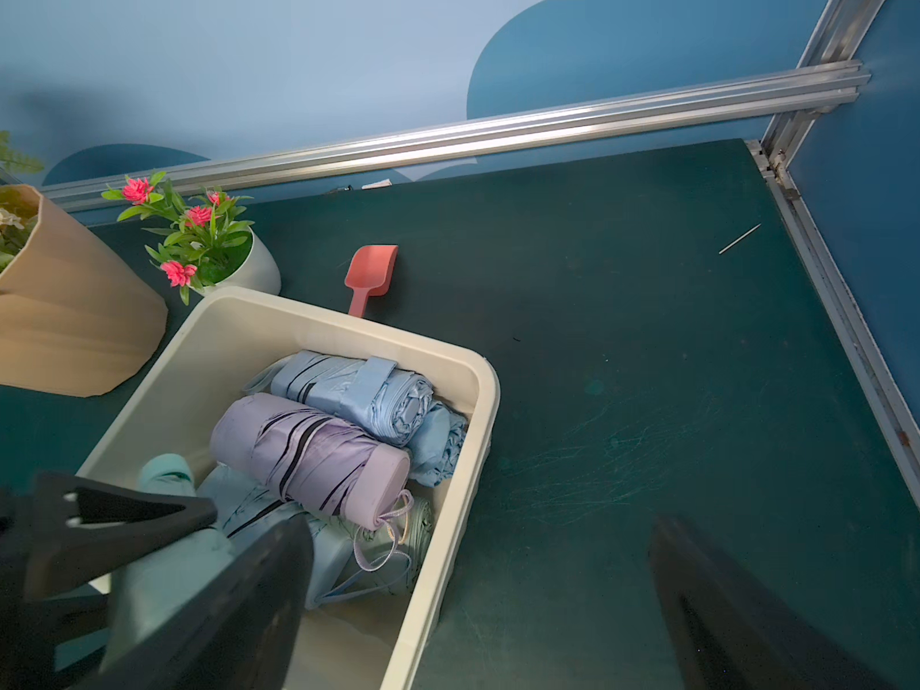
Q: What's the approach-axis offset to the mint umbrella at (165, 475) from the fingertips?
A: ~116 millimetres
Q: Q: lateral offset of the mint umbrella at (165, 475) from the end effector's fingertips.
A: left 201 millimetres
